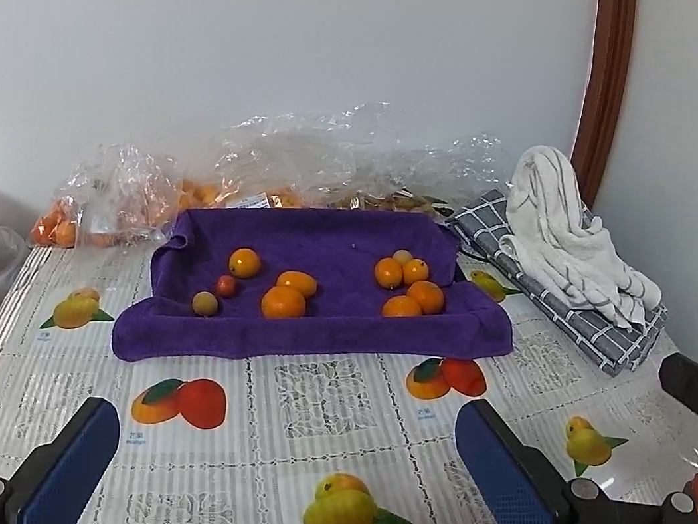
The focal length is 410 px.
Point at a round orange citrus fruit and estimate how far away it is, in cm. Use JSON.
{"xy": [281, 302], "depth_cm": 38.8}
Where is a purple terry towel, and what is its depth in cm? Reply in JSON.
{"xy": [333, 245], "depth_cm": 51.8}
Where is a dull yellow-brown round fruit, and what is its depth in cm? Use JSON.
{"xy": [203, 302], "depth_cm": 40.6}
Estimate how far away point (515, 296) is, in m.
0.462
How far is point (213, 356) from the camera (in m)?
0.378
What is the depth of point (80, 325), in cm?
39.8
